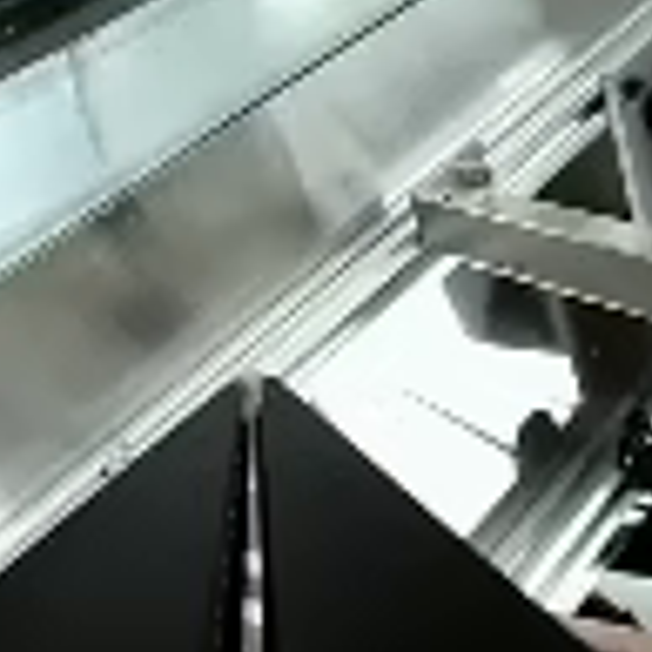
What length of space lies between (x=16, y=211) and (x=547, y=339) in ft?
0.776

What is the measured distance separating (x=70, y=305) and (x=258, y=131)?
0.278ft

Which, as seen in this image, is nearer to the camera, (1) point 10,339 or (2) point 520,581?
(1) point 10,339

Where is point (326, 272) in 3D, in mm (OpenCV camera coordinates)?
(0, -15, 462)

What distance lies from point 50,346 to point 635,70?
0.275 meters

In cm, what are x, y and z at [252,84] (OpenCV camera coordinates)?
(-2.0, -6.6, 43.6)

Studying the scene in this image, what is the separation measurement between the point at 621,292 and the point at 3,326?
0.157 m

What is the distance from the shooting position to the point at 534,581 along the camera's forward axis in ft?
1.768

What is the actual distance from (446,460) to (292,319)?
0.092 meters

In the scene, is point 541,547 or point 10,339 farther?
point 541,547

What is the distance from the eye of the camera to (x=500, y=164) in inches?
20.11

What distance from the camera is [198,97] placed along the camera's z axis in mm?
419

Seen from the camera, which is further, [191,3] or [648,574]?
[648,574]

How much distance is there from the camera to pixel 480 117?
20.83 inches

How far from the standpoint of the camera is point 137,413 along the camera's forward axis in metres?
0.406

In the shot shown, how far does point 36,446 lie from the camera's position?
0.382 m

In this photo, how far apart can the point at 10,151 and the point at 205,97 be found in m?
0.070

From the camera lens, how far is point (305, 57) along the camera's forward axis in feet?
1.487

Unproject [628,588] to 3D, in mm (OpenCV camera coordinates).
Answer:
(109, 94, 600)

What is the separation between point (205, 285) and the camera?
1.403 ft

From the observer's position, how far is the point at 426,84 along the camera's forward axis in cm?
50.6
